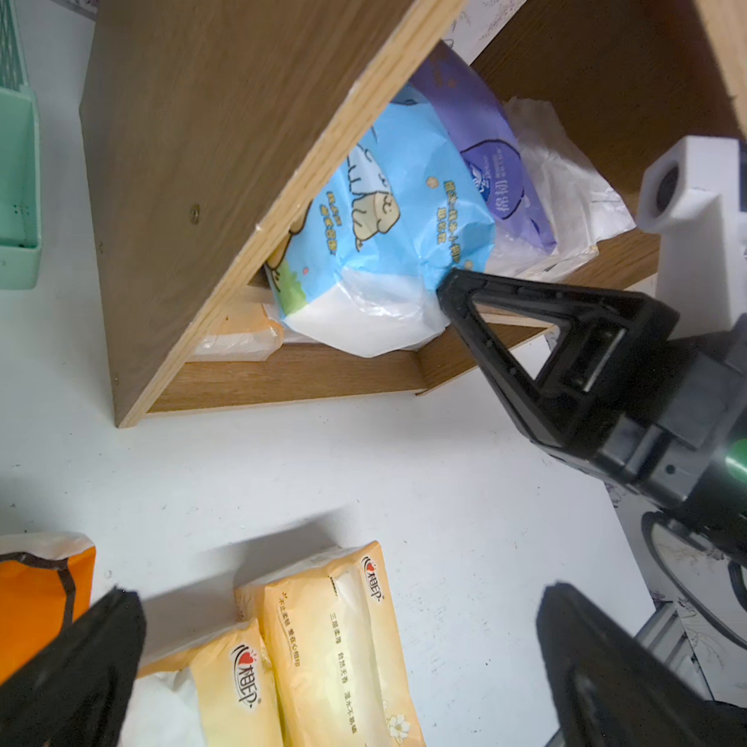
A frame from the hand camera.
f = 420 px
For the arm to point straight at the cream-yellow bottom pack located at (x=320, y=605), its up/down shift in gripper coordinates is 15.4 cm down.
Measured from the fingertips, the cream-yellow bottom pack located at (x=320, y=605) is 18.9 cm away.
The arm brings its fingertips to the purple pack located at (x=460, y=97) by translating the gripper 6.6 cm right, 11.0 cm up and 21.4 cm forward.
